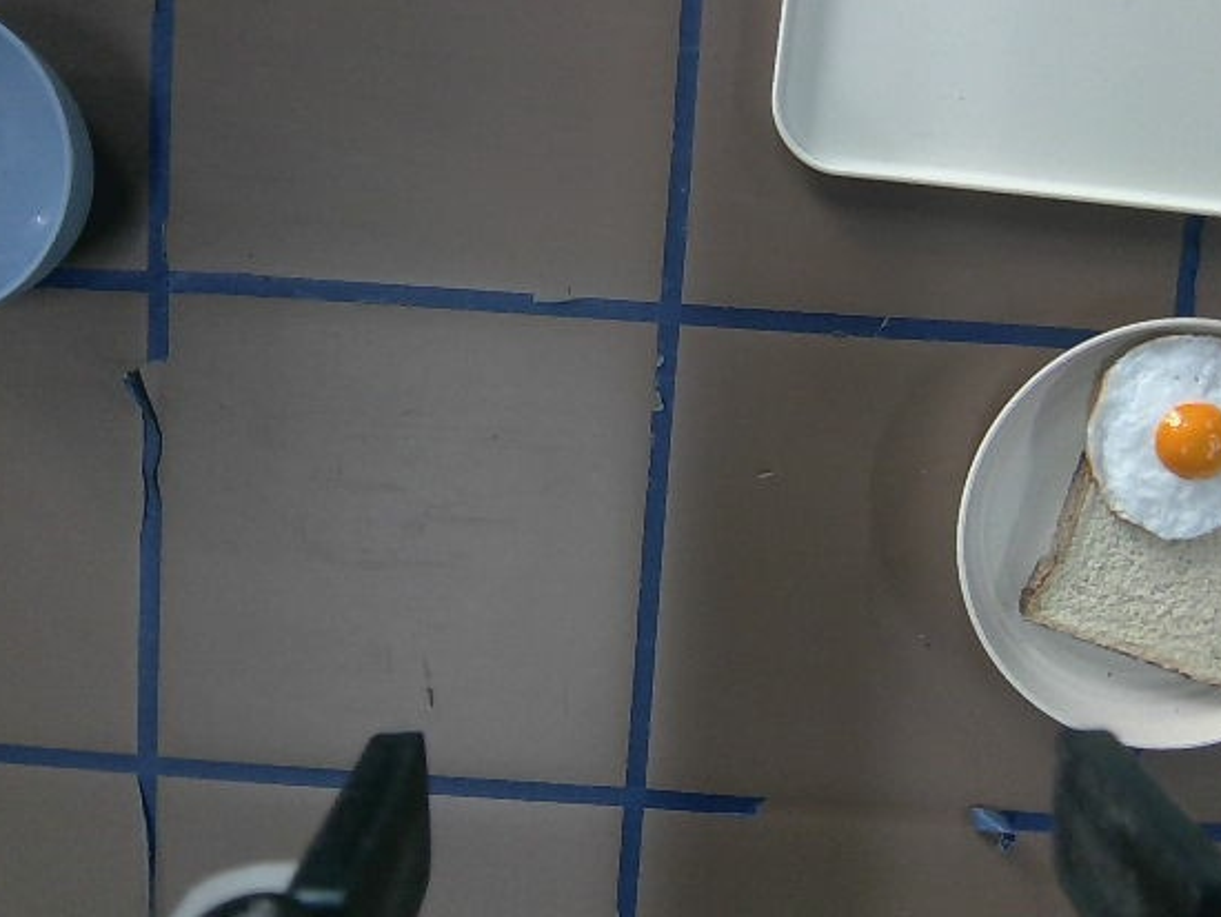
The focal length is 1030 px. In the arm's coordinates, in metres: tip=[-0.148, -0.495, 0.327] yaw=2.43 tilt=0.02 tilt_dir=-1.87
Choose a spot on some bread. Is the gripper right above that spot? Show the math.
Bread: pixel (1175, 605)
Where the gripper would land: (683, 446)
Error right in the picture ≈ 0.225 m
Error up in the picture ≈ -0.074 m
Picture right, in the arm's axes = (cos(yaw), sin(yaw)) = (cos(2.43), sin(2.43)) = (-0.757, 0.653)
Picture up, in the arm's axes = (-sin(yaw), cos(yaw)) = (-0.653, -0.757)
Move = error right × picture right + error up × picture up = 0.225 × (-0.757, 0.653) + (-0.074) × (-0.653, -0.757) = (-0.122, 0.203) m
New position = tip + move = (-0.148, -0.495) + (-0.122, 0.203) = (-0.270, -0.292) m
Length of the move = √((-0.122)² + 0.203²) = 0.237 m
Lined up (within 0.02 m)? 0.237 ≥ 0.02, so no
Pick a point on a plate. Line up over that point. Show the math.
Plate: pixel (1086, 684)
Where the gripper would land: (683, 446)
Error right in the picture ≈ 0.189 m
Error up in the picture ≈ -0.115 m
Picture right, in the arm's axes = (cos(yaw), sin(yaw)) = (cos(2.43), sin(2.43)) = (-0.757, 0.653)
Picture up, in the arm's axes = (-sin(yaw), cos(yaw)) = (-0.653, -0.757)
Move = error right × picture right + error up × picture up = 0.189 × (-0.757, 0.653) + (-0.115) × (-0.653, -0.757) = (-0.068, 0.210) m
New position = tip + move = (-0.148, -0.495) + (-0.068, 0.210) = (-0.216, -0.285) m
Length of the move = √((-0.068)² + 0.210²) = 0.221 m
Already lined up (within 0.02 m)? 0.221 ≥ 0.02, so no
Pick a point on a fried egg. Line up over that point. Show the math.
Fried egg: pixel (1191, 418)
Where the gripper would land: (683, 446)
Error right in the picture ≈ 0.222 m
Error up in the picture ≈ 0.015 m
Picture right, in the arm's axes = (cos(yaw), sin(yaw)) = (cos(2.43), sin(2.43)) = (-0.757, 0.653)
Picture up, in the arm's axes = (-sin(yaw), cos(yaw)) = (-0.653, -0.757)
Move = error right × picture right + error up × picture up = 0.222 × (-0.757, 0.653) + 0.015 × (-0.653, -0.757) = (-0.178, 0.134) m
New position = tip + move = (-0.148, -0.495) + (-0.178, 0.134) = (-0.326, -0.361) m
Length of the move = √((-0.178)² + 0.134²) = 0.223 m
Already lined up (within 0.02 m)? 0.223 ≥ 0.02, so no
